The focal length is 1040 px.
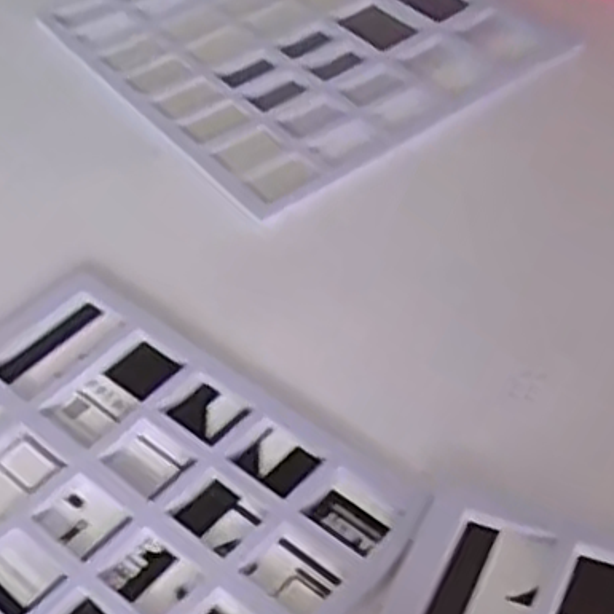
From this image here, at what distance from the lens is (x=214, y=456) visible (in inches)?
25.41

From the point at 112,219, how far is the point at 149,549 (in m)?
0.308

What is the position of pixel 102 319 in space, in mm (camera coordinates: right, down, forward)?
(-144, 10, 751)

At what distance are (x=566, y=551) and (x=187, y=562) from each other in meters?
0.220

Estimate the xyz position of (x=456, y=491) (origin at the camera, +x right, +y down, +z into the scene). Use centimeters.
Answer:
(8.6, 10.6, 58.6)

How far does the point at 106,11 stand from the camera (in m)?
1.034

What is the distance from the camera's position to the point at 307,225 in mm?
771

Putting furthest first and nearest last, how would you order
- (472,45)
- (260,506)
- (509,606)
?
(472,45), (260,506), (509,606)

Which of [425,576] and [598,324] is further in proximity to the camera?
[598,324]

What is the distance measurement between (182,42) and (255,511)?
1.708 ft

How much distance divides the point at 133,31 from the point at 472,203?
454 millimetres

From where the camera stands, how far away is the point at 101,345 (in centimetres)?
74.0

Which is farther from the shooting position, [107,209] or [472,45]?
[472,45]

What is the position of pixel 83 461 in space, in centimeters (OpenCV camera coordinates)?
(-14.1, 9.9, 67.1)

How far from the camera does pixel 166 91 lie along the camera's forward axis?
922mm

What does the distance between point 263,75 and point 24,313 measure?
31.5 cm

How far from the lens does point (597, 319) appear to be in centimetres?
68.0

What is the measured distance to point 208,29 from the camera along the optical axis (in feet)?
3.283

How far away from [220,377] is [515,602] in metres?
0.256

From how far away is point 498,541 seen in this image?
0.578 meters

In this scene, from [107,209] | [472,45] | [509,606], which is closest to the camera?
[509,606]

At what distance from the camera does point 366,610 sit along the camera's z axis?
0.561 meters

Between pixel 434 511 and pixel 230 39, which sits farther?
pixel 230 39
